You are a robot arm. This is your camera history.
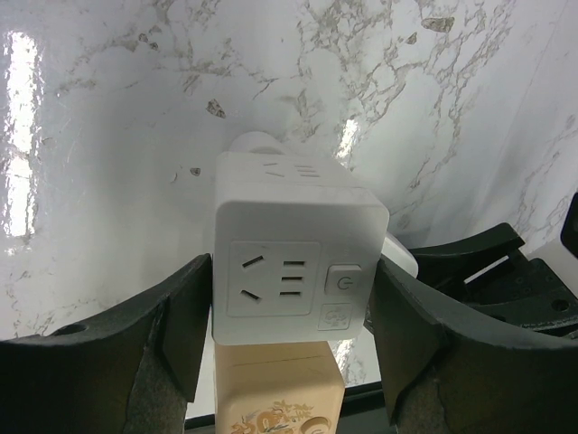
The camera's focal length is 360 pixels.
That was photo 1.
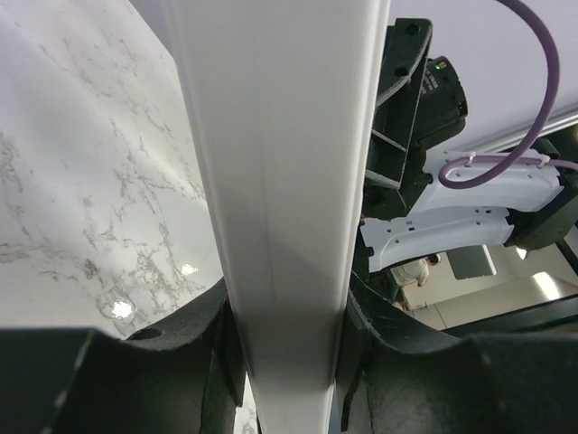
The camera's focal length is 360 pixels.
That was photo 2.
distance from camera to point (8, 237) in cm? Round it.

19

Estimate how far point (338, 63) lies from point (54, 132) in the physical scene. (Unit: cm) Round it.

26

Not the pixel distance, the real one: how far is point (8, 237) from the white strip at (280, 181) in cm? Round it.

20

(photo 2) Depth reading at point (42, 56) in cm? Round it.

26

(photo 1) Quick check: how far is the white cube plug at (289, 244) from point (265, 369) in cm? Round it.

7

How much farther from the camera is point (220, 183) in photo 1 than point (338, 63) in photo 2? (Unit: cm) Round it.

6

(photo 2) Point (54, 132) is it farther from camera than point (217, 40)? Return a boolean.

true

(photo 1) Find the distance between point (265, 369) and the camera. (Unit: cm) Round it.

16

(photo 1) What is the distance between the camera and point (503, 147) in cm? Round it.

29

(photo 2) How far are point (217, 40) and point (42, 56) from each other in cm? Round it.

29

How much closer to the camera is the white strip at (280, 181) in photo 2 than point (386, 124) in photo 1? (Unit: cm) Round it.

15

